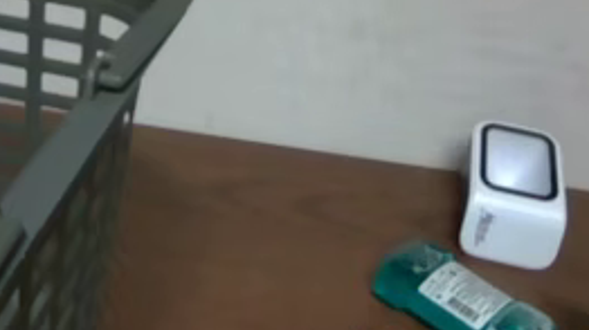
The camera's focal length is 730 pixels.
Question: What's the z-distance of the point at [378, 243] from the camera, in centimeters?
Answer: Roughly 67.2 cm.

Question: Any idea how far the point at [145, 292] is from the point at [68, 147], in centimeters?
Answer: Roughly 34.4 cm.

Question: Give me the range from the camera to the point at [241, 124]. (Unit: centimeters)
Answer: Roughly 77.9 cm.

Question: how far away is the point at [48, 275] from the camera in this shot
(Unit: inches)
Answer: Roughly 11.3 in.

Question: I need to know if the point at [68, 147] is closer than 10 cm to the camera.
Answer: No.

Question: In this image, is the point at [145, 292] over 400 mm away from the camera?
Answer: Yes.

